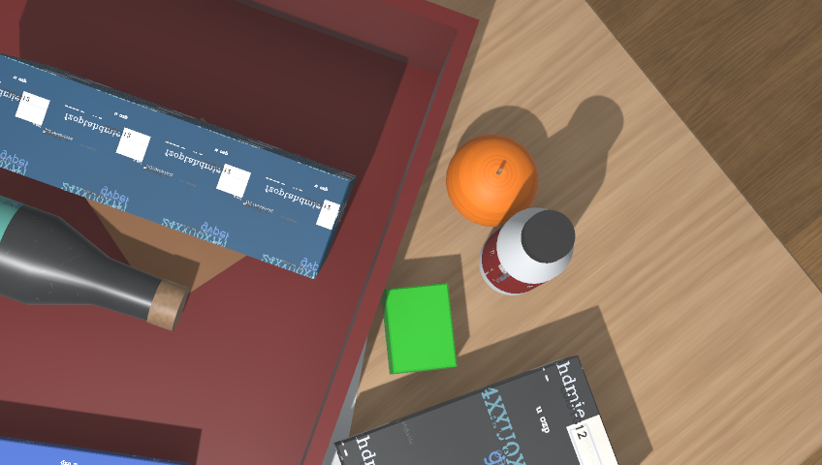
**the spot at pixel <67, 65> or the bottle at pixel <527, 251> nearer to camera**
the bottle at pixel <527, 251>

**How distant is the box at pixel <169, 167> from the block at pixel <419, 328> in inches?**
8.3 inches

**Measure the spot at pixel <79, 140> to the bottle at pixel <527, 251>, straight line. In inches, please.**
10.4 inches

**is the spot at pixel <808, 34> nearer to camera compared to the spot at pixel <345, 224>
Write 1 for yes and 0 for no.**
0

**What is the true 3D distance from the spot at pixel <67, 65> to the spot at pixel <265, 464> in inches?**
11.8 inches

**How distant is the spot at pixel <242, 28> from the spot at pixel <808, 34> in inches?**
48.2 inches

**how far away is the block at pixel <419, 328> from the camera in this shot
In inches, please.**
35.9 inches

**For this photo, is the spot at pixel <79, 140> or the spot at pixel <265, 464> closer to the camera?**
the spot at pixel <79, 140>

